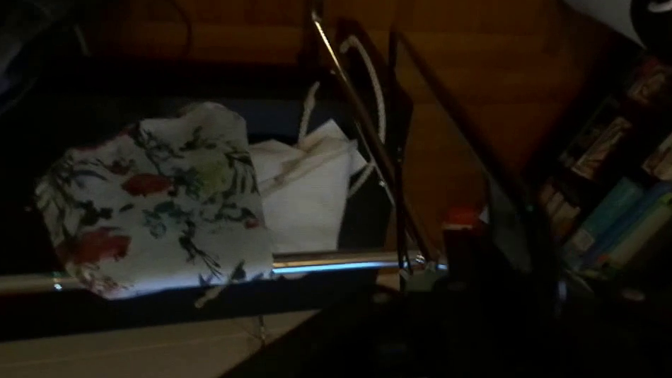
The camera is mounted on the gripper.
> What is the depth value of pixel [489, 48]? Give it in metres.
1.43 metres
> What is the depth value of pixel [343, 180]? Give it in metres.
0.96 metres
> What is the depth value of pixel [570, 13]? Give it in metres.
1.42 metres
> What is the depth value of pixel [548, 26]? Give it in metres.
1.43 metres
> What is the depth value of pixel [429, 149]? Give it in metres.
1.59 metres
